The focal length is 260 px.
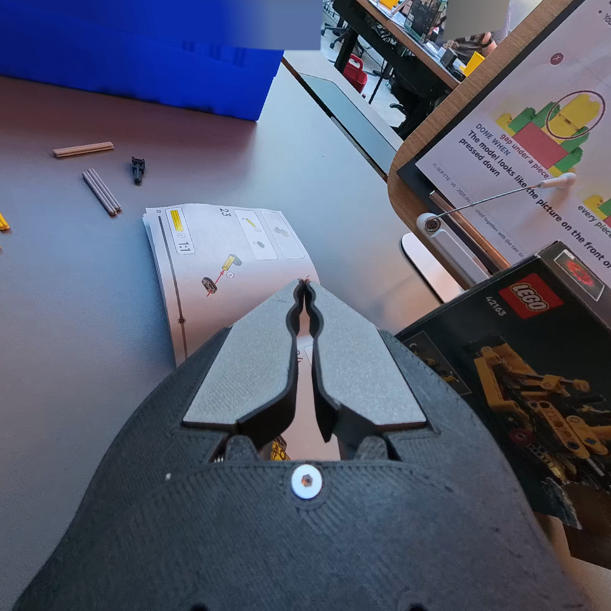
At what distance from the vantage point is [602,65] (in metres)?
0.170

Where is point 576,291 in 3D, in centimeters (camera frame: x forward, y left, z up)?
(12.3, -13.1, 0.7)

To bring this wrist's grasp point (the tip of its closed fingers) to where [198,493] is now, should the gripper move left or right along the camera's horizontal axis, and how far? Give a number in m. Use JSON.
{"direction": "left", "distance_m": 0.020}

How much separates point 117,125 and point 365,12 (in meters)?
2.095

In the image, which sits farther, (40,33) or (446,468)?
(40,33)

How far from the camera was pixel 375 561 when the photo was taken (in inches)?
1.59

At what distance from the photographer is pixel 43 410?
11.7 cm

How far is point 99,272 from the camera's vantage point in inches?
6.13

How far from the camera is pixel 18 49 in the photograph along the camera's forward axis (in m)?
0.186

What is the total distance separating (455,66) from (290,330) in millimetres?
1927

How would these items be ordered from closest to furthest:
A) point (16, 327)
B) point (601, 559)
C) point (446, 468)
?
point (446, 468)
point (16, 327)
point (601, 559)

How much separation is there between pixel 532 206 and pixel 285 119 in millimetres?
310

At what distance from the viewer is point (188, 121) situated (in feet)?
0.862

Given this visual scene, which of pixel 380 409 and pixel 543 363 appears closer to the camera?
pixel 380 409

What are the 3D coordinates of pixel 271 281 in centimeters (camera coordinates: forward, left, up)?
(17.2, 2.3, 1.6)

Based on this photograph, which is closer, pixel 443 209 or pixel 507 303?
pixel 507 303

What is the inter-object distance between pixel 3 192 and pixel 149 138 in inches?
4.56

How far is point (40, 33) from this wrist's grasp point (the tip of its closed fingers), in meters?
0.263

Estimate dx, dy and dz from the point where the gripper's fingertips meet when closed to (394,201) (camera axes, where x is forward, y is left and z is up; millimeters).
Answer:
(84, -83, 82)

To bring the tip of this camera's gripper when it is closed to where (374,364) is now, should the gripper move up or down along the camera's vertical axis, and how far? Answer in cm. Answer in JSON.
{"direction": "down", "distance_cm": 3.3}

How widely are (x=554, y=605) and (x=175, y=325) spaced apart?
150 millimetres

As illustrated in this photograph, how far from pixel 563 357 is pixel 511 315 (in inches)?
1.18

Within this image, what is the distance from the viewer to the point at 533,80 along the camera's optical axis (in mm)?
185

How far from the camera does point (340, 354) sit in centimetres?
8.5

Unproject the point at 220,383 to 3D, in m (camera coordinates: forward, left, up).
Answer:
(0.074, 0.025, -0.023)

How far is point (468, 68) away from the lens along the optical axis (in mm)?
1349

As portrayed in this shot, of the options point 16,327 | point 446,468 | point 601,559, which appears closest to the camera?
point 446,468
